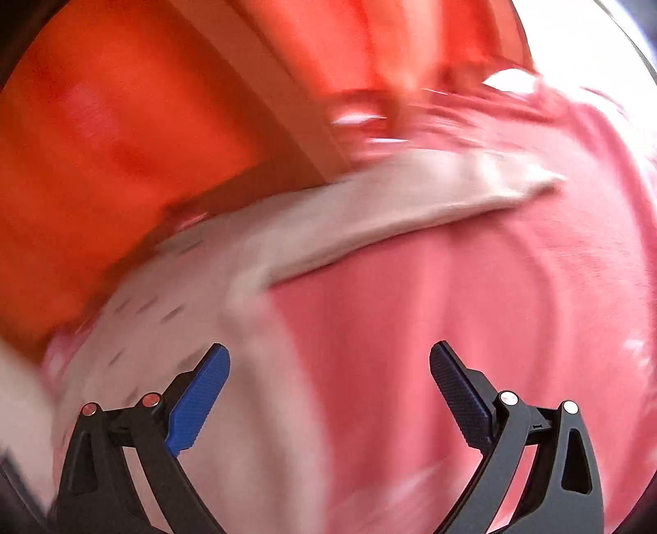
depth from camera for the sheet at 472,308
The camera's distance to the sheet at 472,308 comes out to 17.3 centimeters.
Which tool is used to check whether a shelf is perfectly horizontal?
A spirit level
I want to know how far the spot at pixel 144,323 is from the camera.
The spot at pixel 144,323 sits 34.5 centimeters from the camera.
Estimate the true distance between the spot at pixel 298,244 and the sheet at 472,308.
The 3D distance between the spot at pixel 298,244 and the sheet at 472,308 comes to 19.3 centimeters.
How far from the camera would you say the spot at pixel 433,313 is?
The distance between the lens and the spot at pixel 433,313 is 18.5 centimeters.
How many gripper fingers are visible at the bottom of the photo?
Two
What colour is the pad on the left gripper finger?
Blue
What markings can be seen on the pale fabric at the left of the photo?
It has small, dark greyish dashes scattered on it.
